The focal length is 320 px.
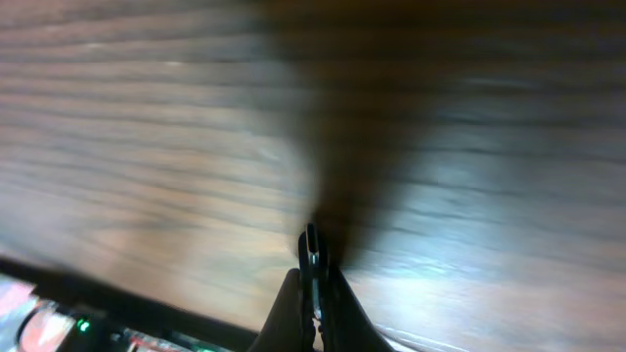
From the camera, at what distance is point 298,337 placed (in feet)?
0.21

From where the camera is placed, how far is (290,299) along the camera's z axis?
0.250ft
